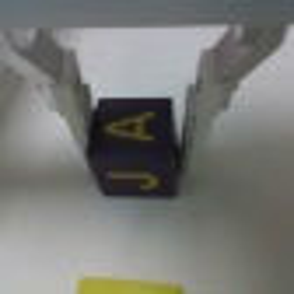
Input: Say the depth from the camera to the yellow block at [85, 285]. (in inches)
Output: 4.7 inches.
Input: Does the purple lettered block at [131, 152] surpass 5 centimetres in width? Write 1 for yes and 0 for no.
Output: 0
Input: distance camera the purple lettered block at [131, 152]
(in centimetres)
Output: 14.6 centimetres.
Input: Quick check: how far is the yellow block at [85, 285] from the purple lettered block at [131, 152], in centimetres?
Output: 5.2 centimetres.
